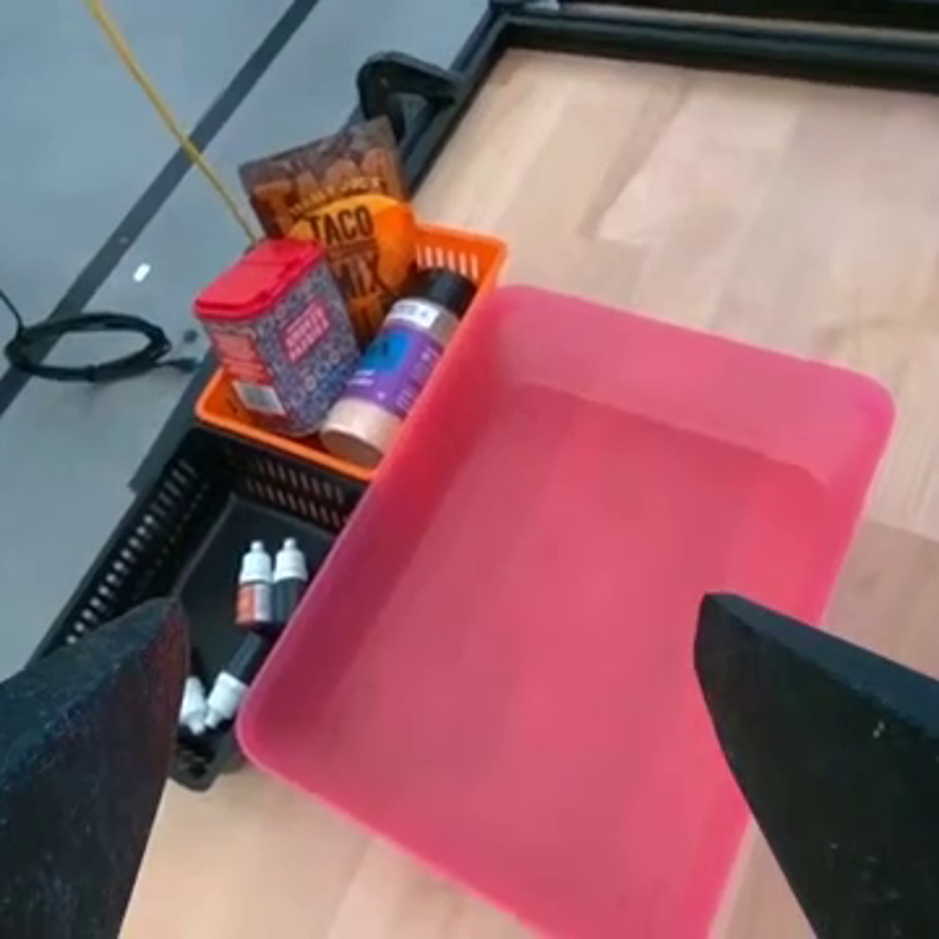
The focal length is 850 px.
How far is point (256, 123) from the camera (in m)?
1.966
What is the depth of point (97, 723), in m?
0.079
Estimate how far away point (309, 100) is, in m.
1.961
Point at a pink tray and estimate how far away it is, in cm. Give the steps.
Location: (611, 575)
Endpoints: (456, 880), (656, 323)
Apparent size = sqrt((656 - 456)**2 + (880 - 323)**2) = 592 px
Actual size ~ 26.0 cm
Distance = focal length * actual size / apparent size = 850 * 26.0 / 592 = 37.3 cm
